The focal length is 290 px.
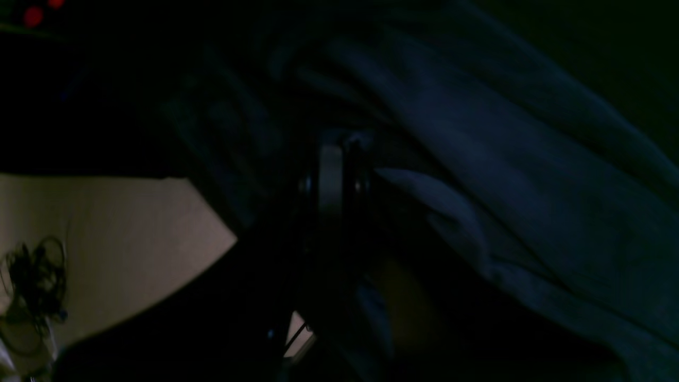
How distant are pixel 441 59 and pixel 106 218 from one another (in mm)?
1835

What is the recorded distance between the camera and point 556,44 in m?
0.15

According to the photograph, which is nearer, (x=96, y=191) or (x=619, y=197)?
(x=619, y=197)

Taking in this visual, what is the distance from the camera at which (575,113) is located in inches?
5.86

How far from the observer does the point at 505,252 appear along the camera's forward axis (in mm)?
160

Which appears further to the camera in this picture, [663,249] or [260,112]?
[260,112]

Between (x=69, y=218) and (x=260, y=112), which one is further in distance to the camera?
(x=69, y=218)

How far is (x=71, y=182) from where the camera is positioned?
5.110ft

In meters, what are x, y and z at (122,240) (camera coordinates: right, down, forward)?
(-1.093, 0.244, 1.451)

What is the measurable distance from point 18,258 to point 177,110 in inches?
90.11

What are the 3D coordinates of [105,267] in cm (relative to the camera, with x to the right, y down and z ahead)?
(-122.2, 39.3, 149.8)

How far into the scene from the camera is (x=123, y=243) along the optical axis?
1449mm

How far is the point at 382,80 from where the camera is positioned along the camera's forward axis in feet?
0.58

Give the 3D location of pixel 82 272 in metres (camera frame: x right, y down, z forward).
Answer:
(-1.397, 0.438, 1.557)

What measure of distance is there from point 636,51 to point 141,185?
166.7 centimetres

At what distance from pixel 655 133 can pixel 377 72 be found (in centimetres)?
14.4

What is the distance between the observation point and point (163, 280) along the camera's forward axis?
136.5 centimetres

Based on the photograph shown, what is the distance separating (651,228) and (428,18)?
0.16 meters

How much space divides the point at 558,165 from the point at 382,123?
95mm

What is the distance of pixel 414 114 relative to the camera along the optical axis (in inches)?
6.72

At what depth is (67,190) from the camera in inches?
61.89
